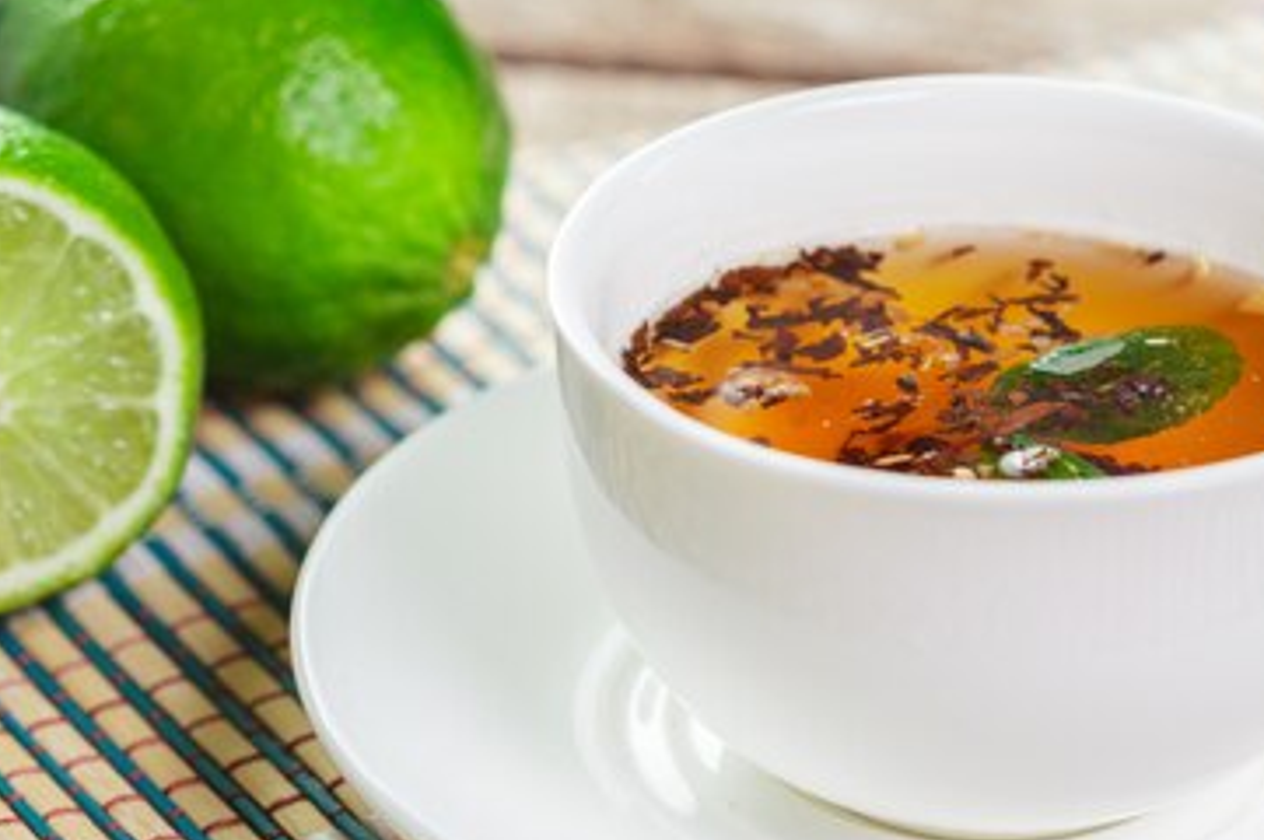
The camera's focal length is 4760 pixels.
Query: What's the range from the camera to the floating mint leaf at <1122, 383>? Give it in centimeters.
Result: I'd estimate 45.0 centimeters.
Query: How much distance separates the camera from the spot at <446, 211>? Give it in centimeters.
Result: 54.0 centimeters.
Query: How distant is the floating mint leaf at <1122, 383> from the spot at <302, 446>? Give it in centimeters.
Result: I get 12.5 centimeters.
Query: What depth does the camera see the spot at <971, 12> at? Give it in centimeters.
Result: Estimated at 68.4 centimeters.
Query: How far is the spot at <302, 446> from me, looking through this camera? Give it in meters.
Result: The camera is 0.544 meters from the spot at <302, 446>.
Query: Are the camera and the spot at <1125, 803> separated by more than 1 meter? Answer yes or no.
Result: no
